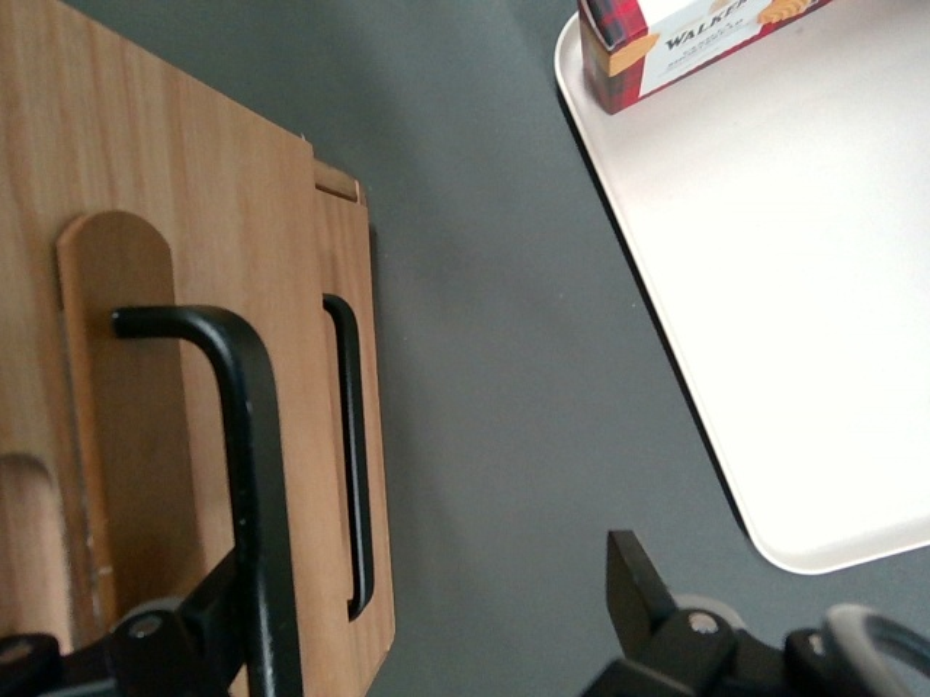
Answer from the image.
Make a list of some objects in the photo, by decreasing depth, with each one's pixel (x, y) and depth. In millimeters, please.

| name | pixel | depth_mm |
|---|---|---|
| white tray | [770, 204] | 338 |
| red Walkers cookie box | [632, 50] | 265 |
| wooden box with handles | [114, 488] | 132 |

